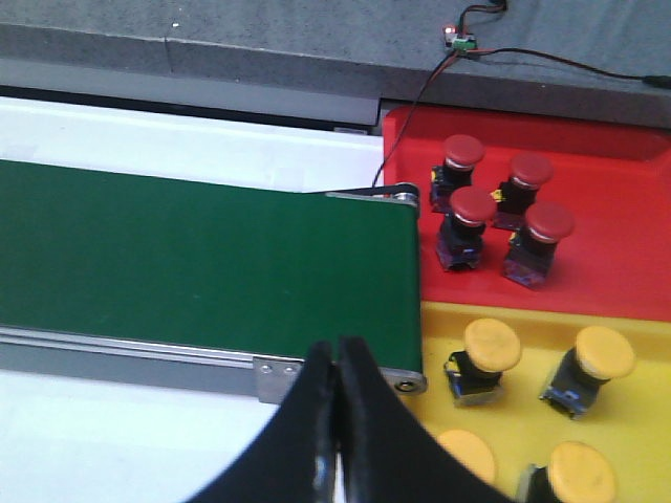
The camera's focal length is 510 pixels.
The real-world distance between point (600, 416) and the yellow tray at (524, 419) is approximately 0.058 meters.
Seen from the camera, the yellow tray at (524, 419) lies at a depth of 0.386 meters.
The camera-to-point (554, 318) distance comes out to 0.411 meters.
